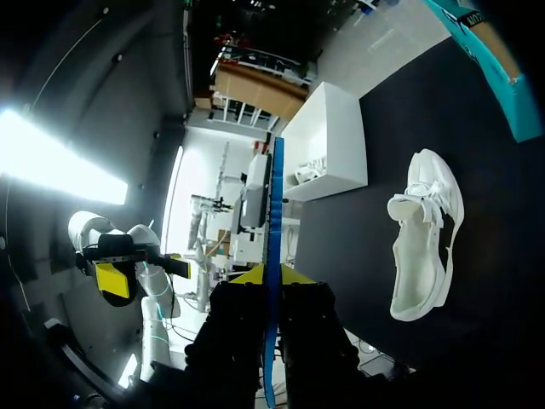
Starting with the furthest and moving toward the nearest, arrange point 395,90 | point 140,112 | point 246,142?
point 246,142 → point 140,112 → point 395,90

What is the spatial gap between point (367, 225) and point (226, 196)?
14.238ft

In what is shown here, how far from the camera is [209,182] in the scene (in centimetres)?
469.5

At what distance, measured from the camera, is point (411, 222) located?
0.207m

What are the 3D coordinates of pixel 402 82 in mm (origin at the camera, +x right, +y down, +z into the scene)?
(335, -309, 301)

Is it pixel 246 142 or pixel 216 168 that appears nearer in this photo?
pixel 216 168

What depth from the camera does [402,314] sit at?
0.168 meters

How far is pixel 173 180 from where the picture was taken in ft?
14.175

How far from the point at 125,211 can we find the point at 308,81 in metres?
4.797

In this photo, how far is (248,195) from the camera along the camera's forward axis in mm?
2272

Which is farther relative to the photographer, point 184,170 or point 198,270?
point 184,170

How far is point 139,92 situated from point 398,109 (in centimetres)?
410.5

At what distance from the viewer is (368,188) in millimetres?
428

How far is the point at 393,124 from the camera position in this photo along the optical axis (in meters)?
0.348

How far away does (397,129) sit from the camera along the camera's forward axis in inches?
13.31

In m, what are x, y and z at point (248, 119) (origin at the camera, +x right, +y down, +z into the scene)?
(-0.779, -2.465, 5.057)

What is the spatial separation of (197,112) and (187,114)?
32.3 cm

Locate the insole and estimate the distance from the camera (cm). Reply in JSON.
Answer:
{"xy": [274, 239], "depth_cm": 9.6}
